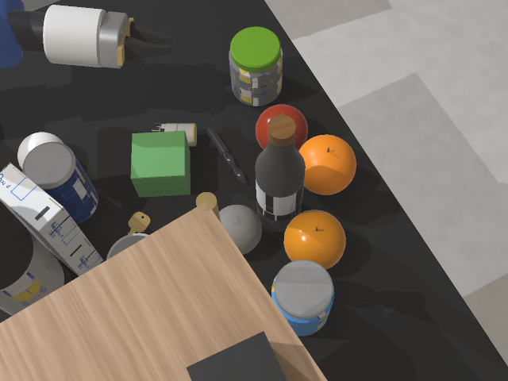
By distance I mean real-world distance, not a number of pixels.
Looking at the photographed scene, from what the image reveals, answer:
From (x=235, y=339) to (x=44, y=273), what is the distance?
0.328 metres

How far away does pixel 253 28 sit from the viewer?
0.886 meters

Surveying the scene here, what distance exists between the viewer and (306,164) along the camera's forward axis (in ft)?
2.735

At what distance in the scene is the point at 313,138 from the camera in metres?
0.852

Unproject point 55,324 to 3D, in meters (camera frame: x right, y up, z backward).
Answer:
(-0.159, -0.107, -0.505)

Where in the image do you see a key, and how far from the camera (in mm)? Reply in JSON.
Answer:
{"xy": [138, 222], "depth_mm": 872}

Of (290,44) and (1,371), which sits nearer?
(1,371)

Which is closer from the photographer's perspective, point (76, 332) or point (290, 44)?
point (76, 332)

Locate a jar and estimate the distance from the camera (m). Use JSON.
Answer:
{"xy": [303, 295], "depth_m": 0.725}

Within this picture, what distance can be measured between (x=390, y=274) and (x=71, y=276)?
42.6cm

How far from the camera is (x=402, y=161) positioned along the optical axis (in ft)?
6.156

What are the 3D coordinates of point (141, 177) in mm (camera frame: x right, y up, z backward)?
(-149, 17, -834)

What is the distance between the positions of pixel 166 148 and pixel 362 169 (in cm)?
27.9

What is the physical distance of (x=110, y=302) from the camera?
20.14 inches

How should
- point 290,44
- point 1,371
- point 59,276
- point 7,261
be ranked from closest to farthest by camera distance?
point 1,371, point 7,261, point 59,276, point 290,44

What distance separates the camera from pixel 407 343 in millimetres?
797

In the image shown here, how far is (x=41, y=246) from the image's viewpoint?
28.96 inches

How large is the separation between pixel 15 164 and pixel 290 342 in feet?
1.926

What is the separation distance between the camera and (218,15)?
3.361 feet
